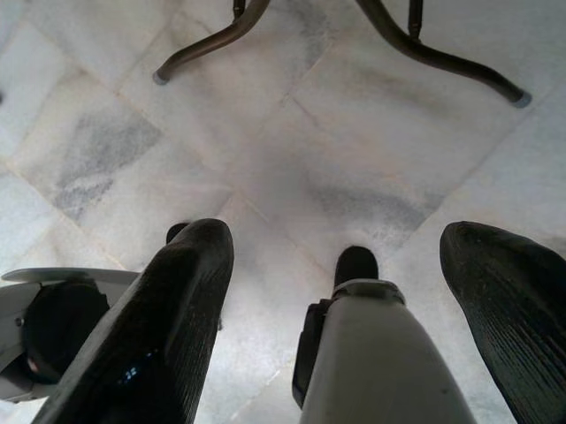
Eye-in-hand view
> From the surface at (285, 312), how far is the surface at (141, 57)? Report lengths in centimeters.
Roughly 54.9 centimeters
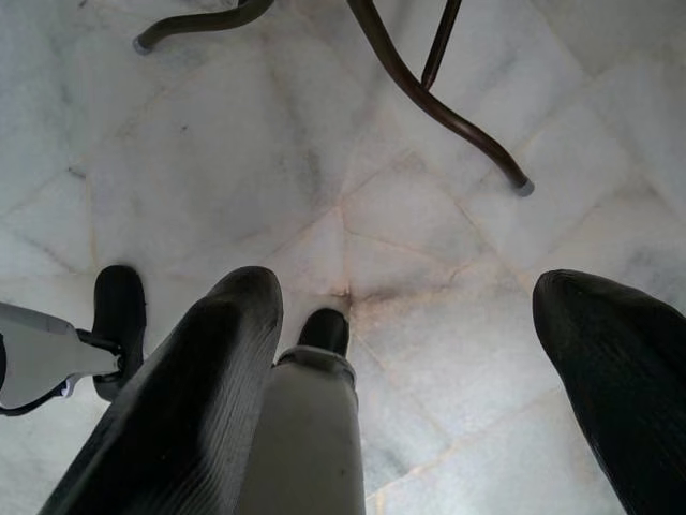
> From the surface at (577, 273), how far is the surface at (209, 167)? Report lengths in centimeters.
Roughly 63.4 centimeters
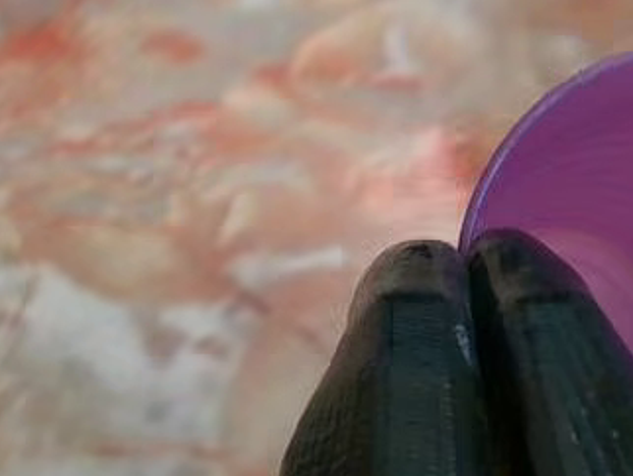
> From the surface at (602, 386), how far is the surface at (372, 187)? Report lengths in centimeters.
Roughly 22.8 centimeters
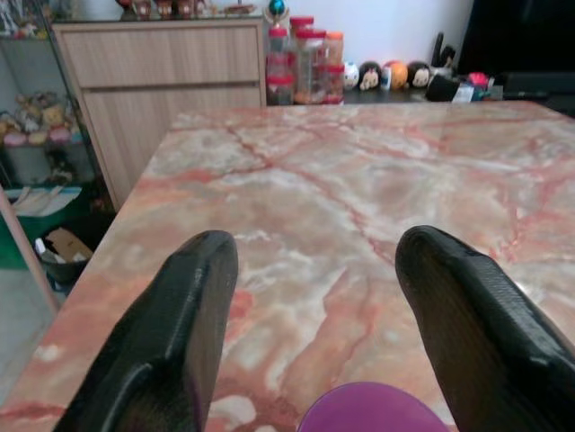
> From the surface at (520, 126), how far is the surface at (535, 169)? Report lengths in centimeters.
Roughly 23.3 centimeters
